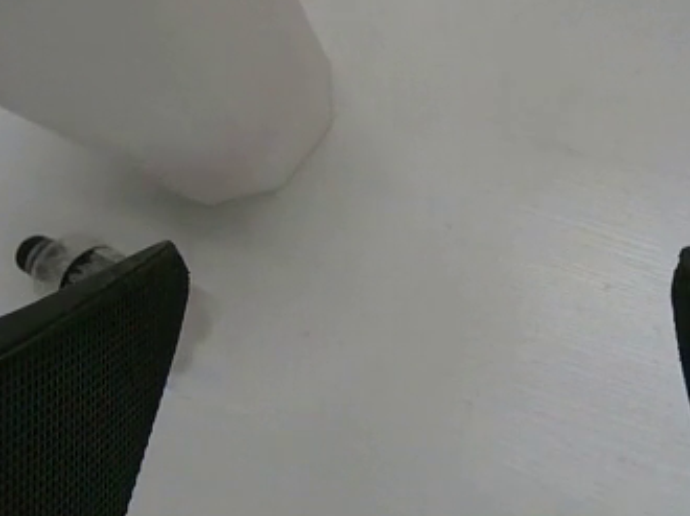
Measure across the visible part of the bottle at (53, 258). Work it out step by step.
Real span ≈ 5.6 cm
Endpoints: (25, 272), (95, 240)
Span in the image = √((95 - 25)² + (272 - 240)²) = 77 px
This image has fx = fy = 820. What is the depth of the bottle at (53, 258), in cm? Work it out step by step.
Distance = focal length × real span / span in the image = 820 × 5.6 / 77 = 59.6 cm
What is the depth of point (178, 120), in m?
0.485
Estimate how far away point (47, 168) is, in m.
0.678
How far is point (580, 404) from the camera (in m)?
0.500
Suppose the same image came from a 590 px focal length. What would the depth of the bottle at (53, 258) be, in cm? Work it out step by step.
Distance = focal length × real span / span in the image = 590 × 5.6 / 77 = 42.9 cm
